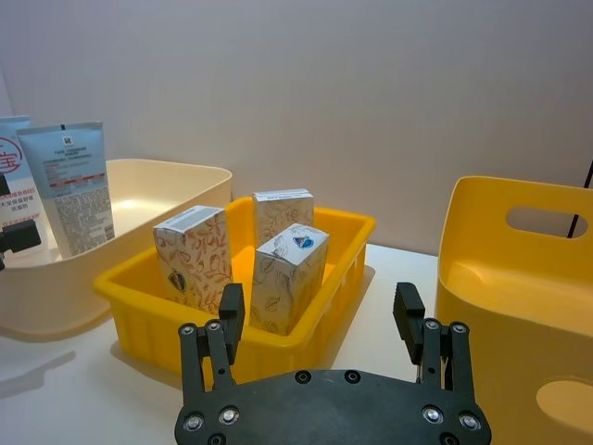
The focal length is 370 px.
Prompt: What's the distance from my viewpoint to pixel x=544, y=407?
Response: By my estimate, pixel x=544, y=407 is 28 cm from the camera.

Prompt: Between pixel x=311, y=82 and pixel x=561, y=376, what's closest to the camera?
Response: Of pixel x=311, y=82 and pixel x=561, y=376, the camera is closer to pixel x=561, y=376.

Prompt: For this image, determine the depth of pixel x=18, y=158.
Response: The distance between the lens and pixel x=18, y=158 is 39 cm.

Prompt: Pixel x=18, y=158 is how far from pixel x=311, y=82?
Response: The segment joining pixel x=311, y=82 and pixel x=18, y=158 has a length of 35 cm.

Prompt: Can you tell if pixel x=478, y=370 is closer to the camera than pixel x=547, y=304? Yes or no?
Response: yes

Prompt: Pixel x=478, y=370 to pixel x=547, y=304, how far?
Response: The real-world distance between pixel x=478, y=370 and pixel x=547, y=304 is approximately 26 cm.

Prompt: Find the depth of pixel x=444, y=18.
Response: Pixel x=444, y=18 is at a depth of 40 cm.

